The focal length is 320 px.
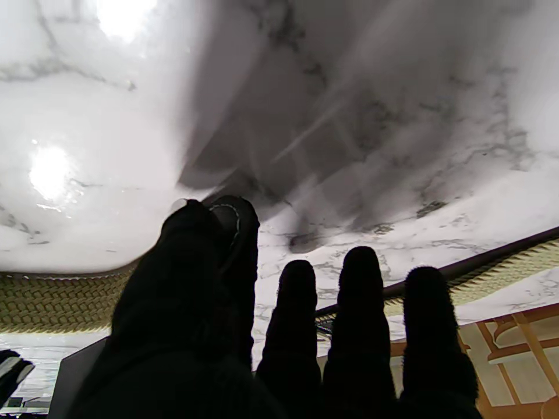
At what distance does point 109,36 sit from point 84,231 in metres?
0.098

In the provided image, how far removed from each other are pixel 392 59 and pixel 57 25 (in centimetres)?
8.1

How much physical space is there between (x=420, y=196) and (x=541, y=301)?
10.39 inches

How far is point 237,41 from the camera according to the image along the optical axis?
0.257ft

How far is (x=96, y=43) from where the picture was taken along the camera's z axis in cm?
7.6

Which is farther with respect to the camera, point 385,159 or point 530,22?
point 385,159

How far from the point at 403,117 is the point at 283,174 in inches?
1.77

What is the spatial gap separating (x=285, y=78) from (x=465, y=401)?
10.9cm

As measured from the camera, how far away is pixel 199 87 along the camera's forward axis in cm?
8.8

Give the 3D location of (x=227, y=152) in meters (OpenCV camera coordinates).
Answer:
(-0.018, -0.019, 0.109)

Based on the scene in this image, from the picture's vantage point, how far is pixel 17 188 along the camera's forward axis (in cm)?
11.7

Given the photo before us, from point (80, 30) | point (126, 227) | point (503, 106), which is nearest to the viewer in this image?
point (80, 30)

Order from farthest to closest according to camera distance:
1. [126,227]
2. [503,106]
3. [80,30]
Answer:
1. [126,227]
2. [503,106]
3. [80,30]

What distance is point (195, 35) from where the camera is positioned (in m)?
0.077

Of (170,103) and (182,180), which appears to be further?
(182,180)

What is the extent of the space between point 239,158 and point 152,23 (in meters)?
0.048

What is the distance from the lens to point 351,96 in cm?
9.4

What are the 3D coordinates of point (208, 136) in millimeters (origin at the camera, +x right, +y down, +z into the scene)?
(-23, -23, 103)

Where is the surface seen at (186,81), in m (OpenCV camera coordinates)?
(-0.025, -0.034, 0.086)

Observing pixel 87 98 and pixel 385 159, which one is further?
pixel 385 159

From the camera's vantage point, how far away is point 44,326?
0.564 feet

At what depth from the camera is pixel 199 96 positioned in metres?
0.090

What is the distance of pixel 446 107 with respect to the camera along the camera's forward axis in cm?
9.9
